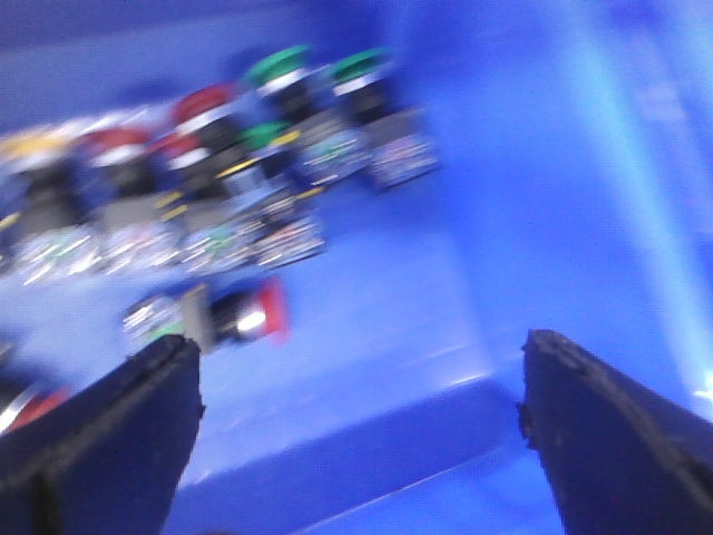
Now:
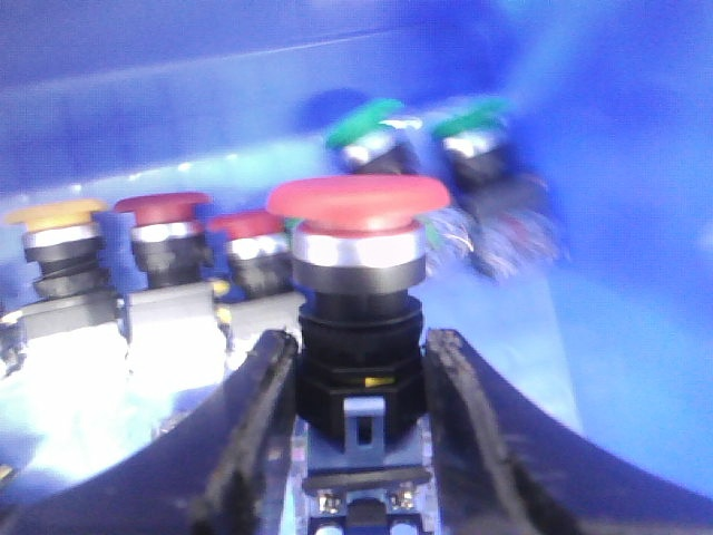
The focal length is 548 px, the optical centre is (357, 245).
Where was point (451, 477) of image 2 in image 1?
on the gripper
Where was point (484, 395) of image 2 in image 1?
on the gripper
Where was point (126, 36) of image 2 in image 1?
out of view
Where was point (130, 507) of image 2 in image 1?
on the gripper
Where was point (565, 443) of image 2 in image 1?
on the gripper
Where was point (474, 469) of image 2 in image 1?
on the gripper
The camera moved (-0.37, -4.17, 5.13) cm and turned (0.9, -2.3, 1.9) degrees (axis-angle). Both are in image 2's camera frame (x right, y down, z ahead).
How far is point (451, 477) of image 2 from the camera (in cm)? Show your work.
In image 1: it moves with the camera, so can't triangulate
Estimated depth ≈ 9.5 cm
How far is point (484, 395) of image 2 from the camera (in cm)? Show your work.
In image 1: it moves with the camera, so can't triangulate
Estimated depth ≈ 8.5 cm
